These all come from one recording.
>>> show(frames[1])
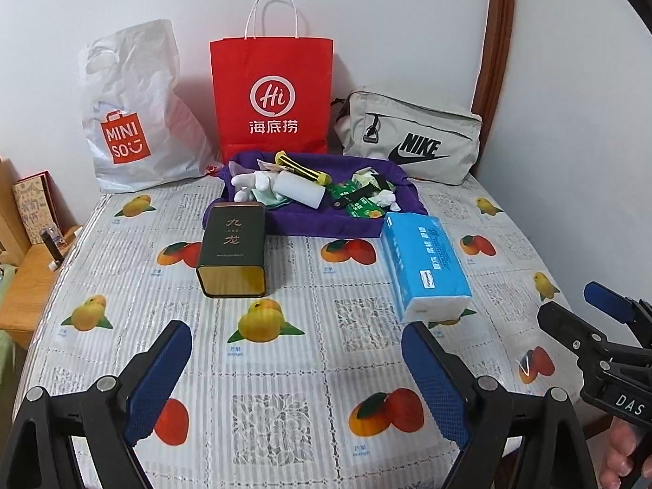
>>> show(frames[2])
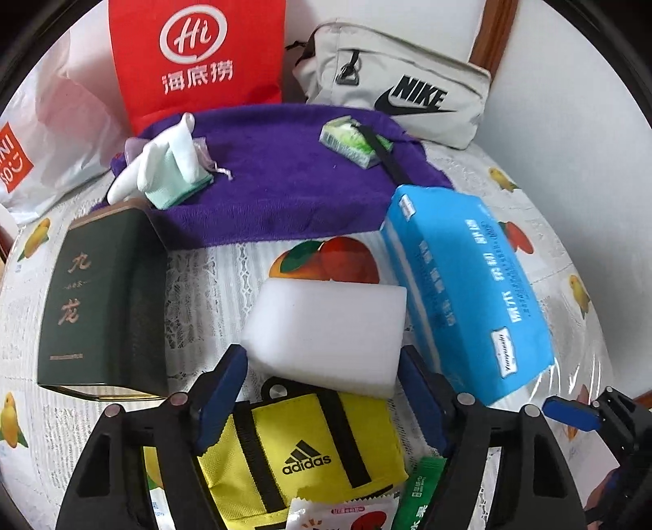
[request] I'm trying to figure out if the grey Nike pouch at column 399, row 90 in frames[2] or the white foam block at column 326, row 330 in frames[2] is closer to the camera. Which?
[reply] The white foam block is closest.
